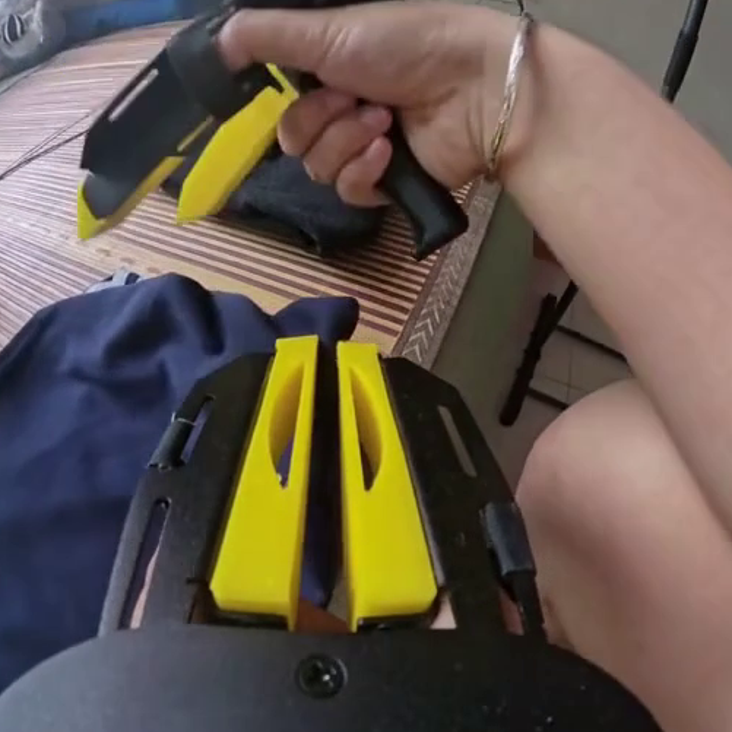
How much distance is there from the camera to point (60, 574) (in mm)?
202

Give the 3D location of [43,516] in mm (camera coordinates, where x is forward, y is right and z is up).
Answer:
(217, -221, -106)

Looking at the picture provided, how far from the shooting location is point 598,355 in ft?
3.365

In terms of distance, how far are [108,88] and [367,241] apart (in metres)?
0.753

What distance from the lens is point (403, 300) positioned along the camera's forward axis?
343 millimetres

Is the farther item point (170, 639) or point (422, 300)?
point (422, 300)

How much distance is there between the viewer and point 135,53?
76.0 centimetres

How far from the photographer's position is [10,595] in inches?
7.30

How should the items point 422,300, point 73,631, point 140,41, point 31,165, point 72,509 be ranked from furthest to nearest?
point 140,41
point 31,165
point 422,300
point 72,509
point 73,631

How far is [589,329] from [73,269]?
117.4cm

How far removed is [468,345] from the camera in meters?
0.347

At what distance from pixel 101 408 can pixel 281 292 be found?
0.173 meters

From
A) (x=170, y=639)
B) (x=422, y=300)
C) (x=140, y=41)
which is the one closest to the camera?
(x=170, y=639)

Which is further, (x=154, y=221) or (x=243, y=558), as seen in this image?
(x=154, y=221)

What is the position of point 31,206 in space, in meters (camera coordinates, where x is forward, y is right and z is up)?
(0.408, -0.441, 0.215)

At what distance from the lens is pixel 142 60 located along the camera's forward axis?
2.343ft

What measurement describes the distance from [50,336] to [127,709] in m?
0.344

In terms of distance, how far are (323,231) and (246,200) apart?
8.1cm

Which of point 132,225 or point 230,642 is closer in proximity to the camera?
point 230,642

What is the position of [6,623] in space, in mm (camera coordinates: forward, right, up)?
(174, -237, -176)

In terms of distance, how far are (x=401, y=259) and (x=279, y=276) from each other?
0.364 feet

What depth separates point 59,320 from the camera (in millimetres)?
285

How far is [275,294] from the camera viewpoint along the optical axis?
34.0 cm
